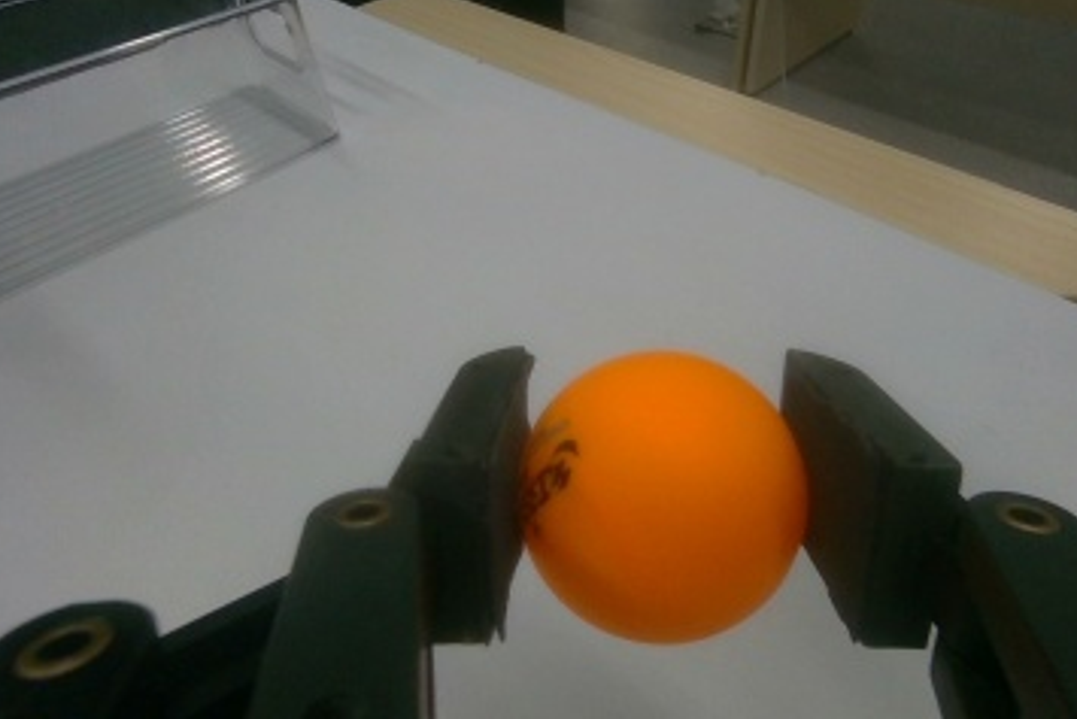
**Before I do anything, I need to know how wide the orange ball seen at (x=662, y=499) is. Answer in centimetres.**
~3.5 centimetres.

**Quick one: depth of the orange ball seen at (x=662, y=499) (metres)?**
~0.074 metres.

